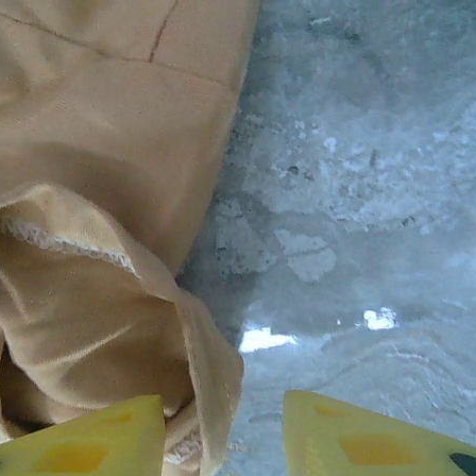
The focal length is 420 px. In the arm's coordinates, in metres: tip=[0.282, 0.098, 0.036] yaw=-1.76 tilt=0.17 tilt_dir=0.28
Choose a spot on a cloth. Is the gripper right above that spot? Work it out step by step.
Cloth: at (53, 132)
Going straight down, the gripper lands at: (224, 409)
Offset right in the picture ≈ -0.040 m
Offset up in the picture ≈ 0.062 m
Picture right, in the arm's axes = (cos(yaw), sin(yaw)) = (cos(-1.76), sin(-1.76)) = (-0.188, -0.982)
Picture up, in the arm's axes = (-sin(yaw), cos(yaw)) = (0.982, -0.188)
Move = offset right × picture right + offset up × picture up = -0.040 × (-0.188, -0.982) + 0.062 × (0.982, -0.188) = (0.068, 0.028) m
Goal = tip + move = (0.282, 0.098) + (0.068, 0.028) = (0.350, 0.126) m
Length of the move = √(0.068² + 0.028²) = 0.074 m
Lined up (within 0.02 m)? 0.074 ≥ 0.02, so no
